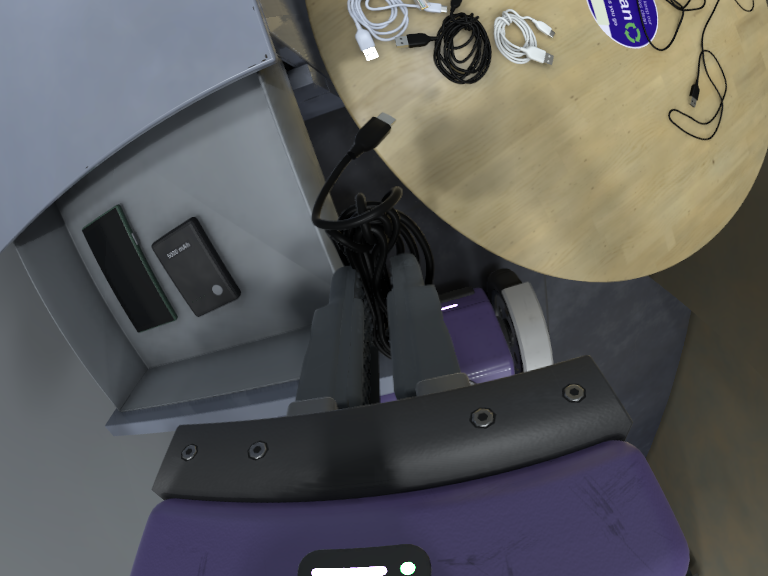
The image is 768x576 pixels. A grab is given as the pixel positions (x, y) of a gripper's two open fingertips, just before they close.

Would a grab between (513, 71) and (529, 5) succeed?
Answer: Yes

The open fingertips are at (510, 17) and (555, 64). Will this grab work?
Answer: No

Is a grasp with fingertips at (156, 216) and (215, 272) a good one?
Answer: No

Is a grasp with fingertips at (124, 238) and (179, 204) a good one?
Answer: No

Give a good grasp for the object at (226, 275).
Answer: [[172, 286], [232, 253]]

